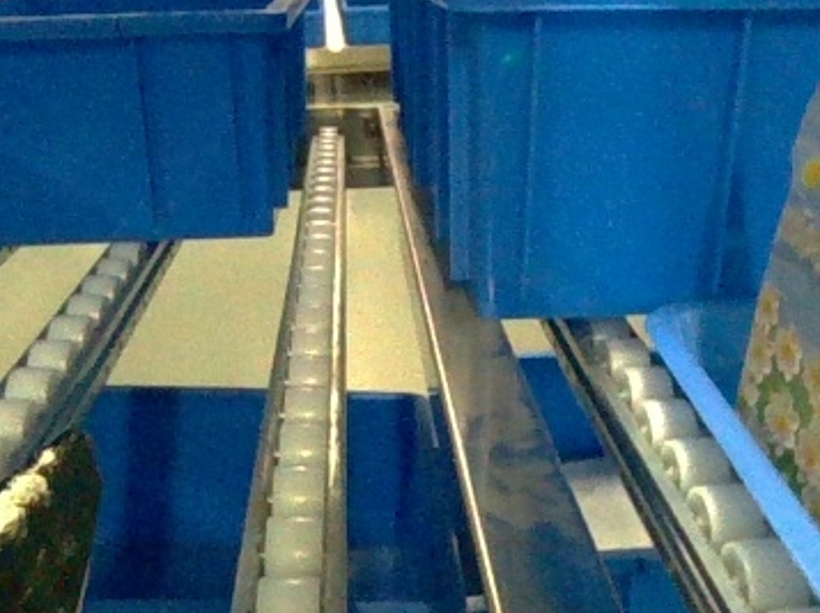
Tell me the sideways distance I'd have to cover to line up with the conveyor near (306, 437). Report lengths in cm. 5.4 to the left
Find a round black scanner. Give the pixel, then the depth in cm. not found
